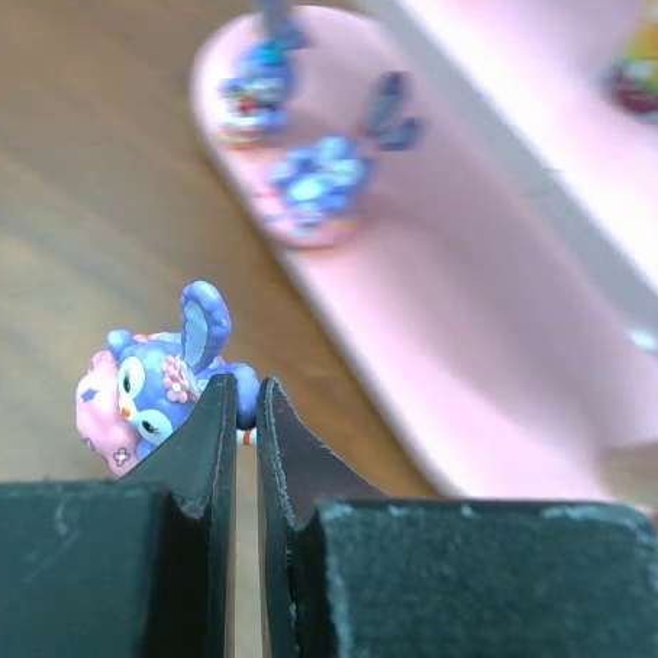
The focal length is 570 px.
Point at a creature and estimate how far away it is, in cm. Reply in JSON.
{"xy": [258, 93], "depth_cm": 32.6}
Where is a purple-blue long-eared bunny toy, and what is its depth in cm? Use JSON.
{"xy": [164, 371], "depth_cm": 16.3}
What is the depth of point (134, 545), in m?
0.036
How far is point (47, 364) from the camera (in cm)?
31.0
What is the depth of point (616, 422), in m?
0.315
